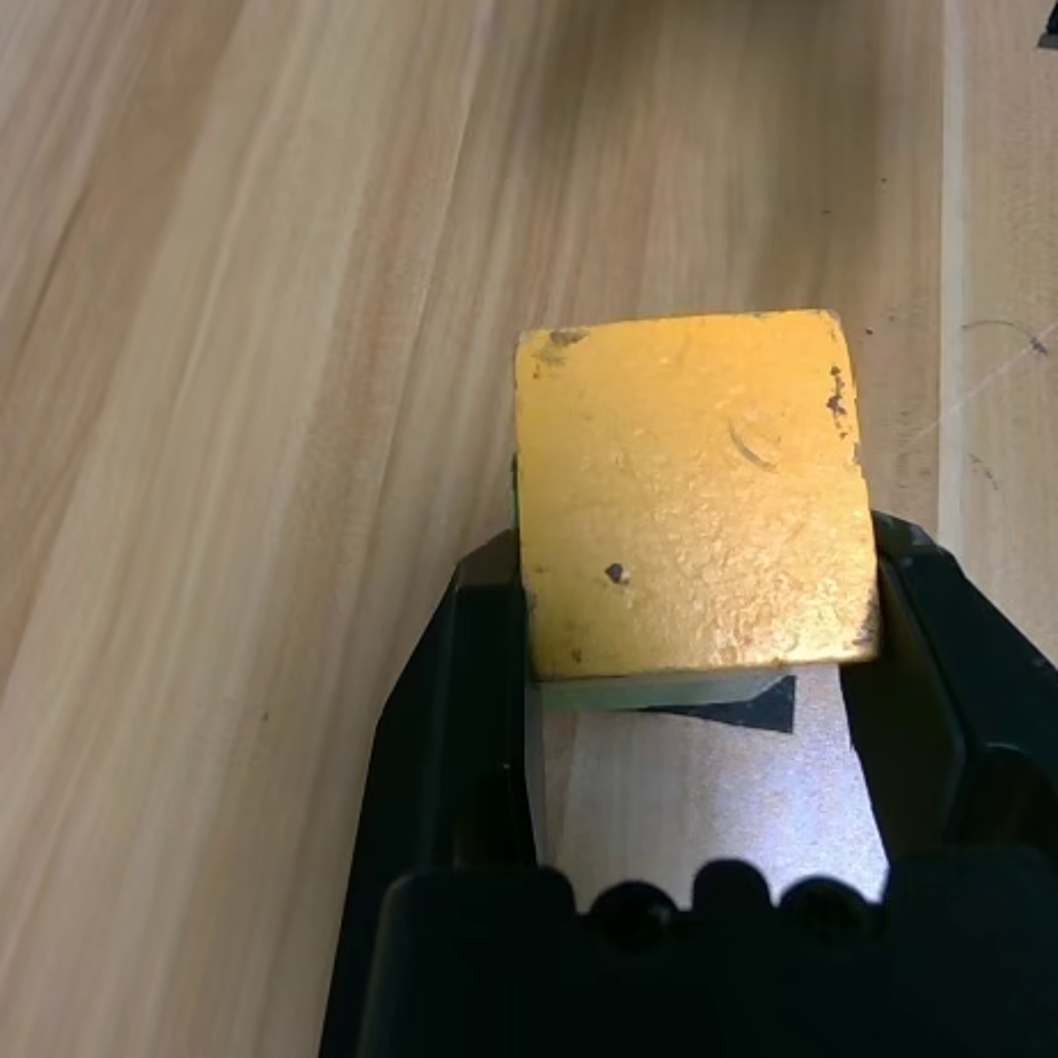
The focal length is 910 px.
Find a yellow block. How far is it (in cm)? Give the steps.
Pixel: (690, 486)
Edge pixels: (521, 514), (861, 479)
Span in the image = √((861 − 521)² + (514 − 479)²) = 342 px
Physical span ≈ 4.1 cm
Distance from the camera = focal length × physical span ÷ span in the image = 910 × 4.1 ÷ 342 = 10.9 cm
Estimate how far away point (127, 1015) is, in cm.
19.4
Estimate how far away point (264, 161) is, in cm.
26.5
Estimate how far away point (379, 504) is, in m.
0.230
